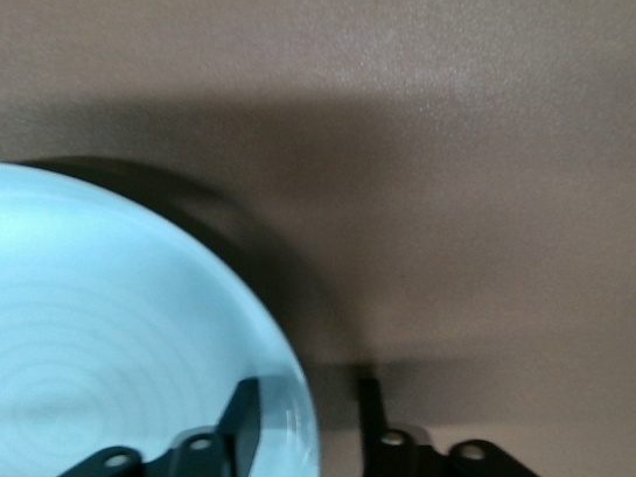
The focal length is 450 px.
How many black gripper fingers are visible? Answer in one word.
Two

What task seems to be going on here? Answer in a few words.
Gripping a plate's edge

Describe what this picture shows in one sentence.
A round, light blue plate is partly in view at the left over a plain brownish-grey surface, with two black gripper fingers at the bottom on either side of its rim.

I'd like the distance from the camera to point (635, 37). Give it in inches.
About 5 inches.

